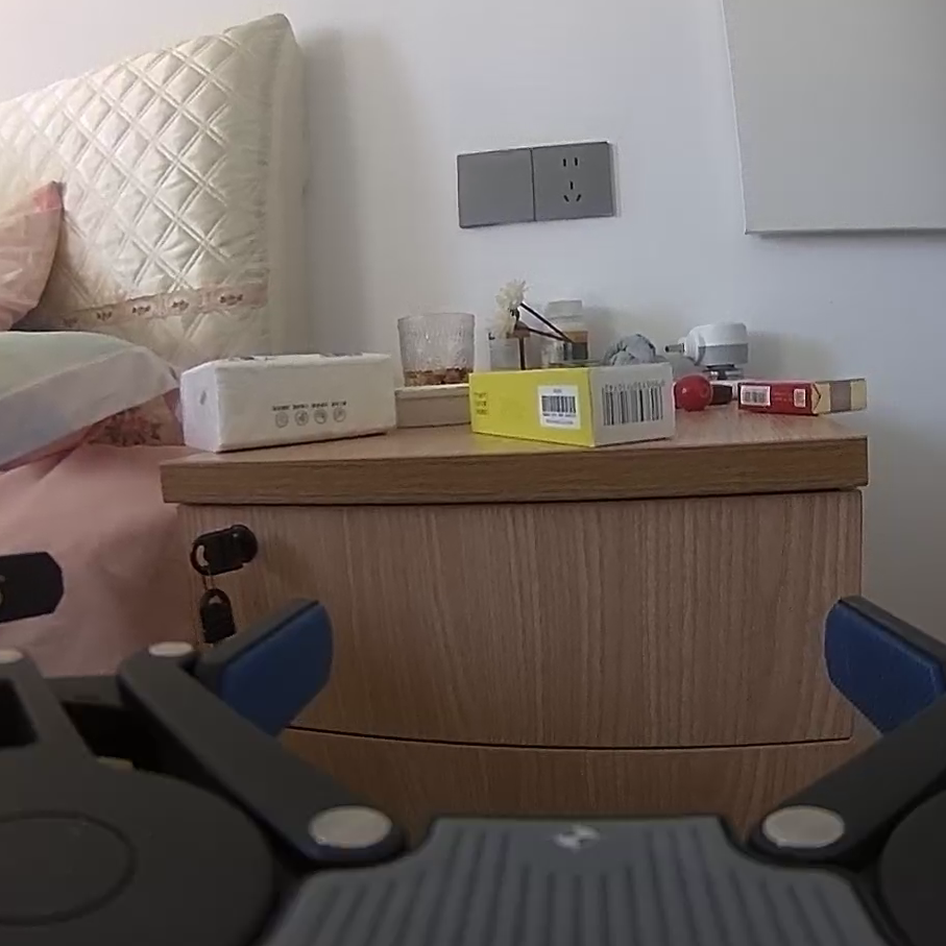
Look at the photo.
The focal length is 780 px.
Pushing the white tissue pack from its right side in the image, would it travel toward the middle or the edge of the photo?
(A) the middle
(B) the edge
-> B
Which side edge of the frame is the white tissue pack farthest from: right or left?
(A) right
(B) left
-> A
